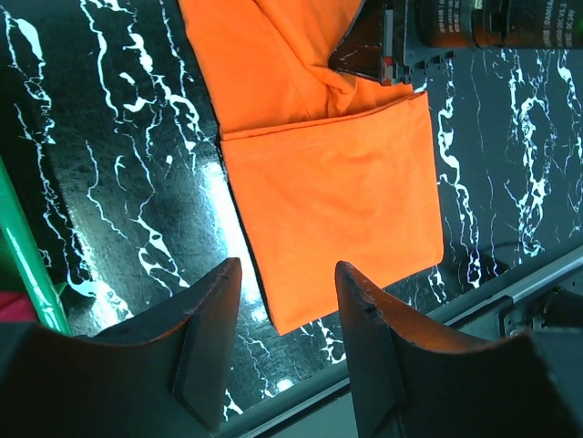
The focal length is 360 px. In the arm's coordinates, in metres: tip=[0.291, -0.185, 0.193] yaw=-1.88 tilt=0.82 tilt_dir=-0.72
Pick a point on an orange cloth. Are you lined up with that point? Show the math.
Orange cloth: pixel (329, 150)
Spot straight below the gripper: (208, 219)
Gap right in the image ≈ 0.106 m
Gap up in the image ≈ 0.063 m
Image right, in the arm's axes = (cos(yaw), sin(yaw)) = (cos(-1.88), sin(-1.88)) = (-0.304, -0.953)
Image up, in the arm's axes = (-sin(yaw), cos(yaw)) = (0.953, -0.304)
Move = gap right × image right + gap up × image up = 0.106 × (-0.304, -0.953) + 0.063 × (0.953, -0.304) = (0.028, -0.120) m
Target = tip + move = (0.291, -0.185) + (0.028, -0.120) = (0.319, -0.305) m
Distance to move = √(0.028² + (-0.120)²) = 0.123 m
Lined up (within 0.02 m)? 0.123 ≥ 0.02, so no
